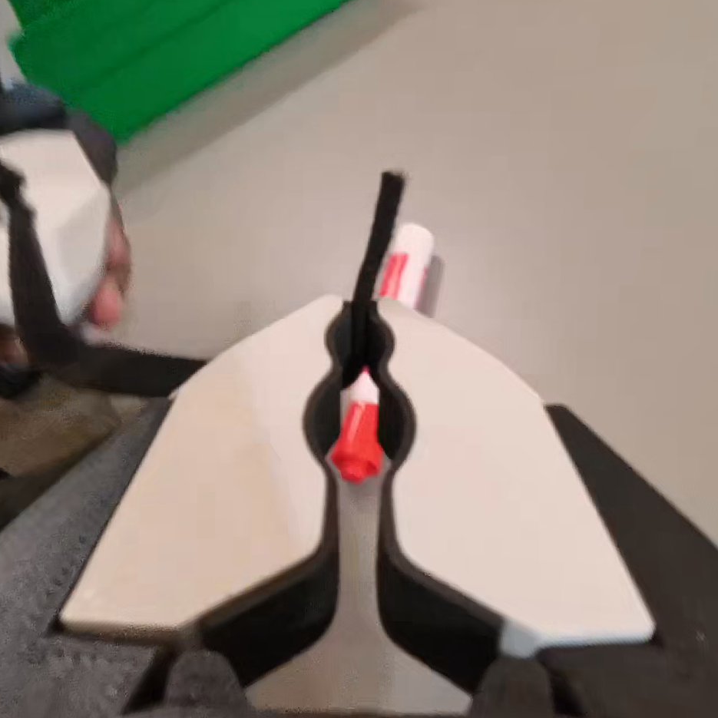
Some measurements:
> How far does the red marker at (411,262) lie from the point of view of this shot?
0.271 m
> How far does point (521,197) lie from the point of view of this shot?
0.291 m
> How far does point (512,230) lie from the point of view of this shot?
0.280 m
> How far does point (658,44) lie from the point of view of this shot?
0.322 m
> How far does point (577,377) lie from the point of view of this shot?
0.225 m
> How far does point (637,332) lie from the point of view of this shot?
0.226 m
> Along the viewing direction, how far away is point (81,219)?
0.179 m
